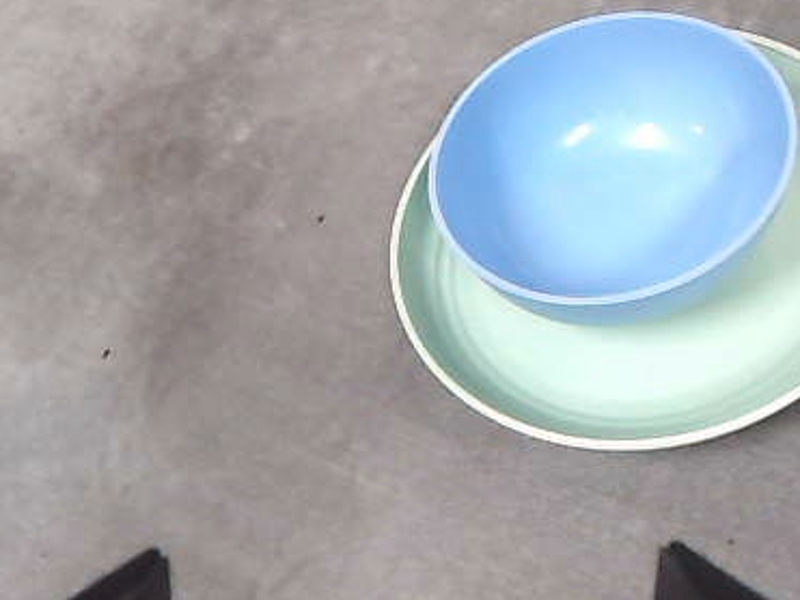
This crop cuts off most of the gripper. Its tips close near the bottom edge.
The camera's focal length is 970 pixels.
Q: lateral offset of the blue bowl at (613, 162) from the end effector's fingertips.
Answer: Probably 90 millimetres right.
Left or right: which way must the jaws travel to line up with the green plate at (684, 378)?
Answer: I'd say right.
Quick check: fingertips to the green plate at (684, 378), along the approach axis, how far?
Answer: 238 millimetres more.
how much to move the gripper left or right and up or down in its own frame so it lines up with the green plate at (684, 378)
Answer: Go 104 millimetres right and 75 millimetres down.
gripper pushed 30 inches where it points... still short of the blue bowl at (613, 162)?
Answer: no
